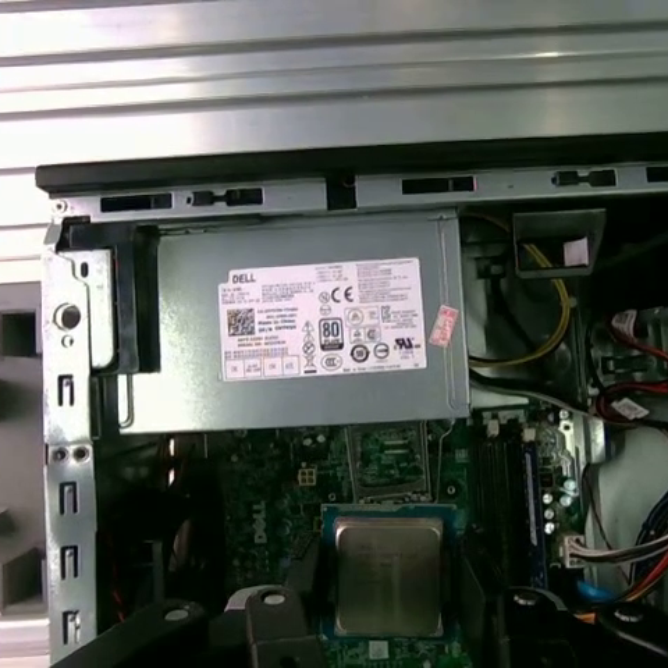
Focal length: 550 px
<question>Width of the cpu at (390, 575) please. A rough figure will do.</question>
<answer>3cm.</answer>
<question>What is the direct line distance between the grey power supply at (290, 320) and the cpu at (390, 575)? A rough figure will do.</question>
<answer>10cm.</answer>
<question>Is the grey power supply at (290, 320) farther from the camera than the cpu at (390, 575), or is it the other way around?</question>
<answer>The grey power supply.</answer>
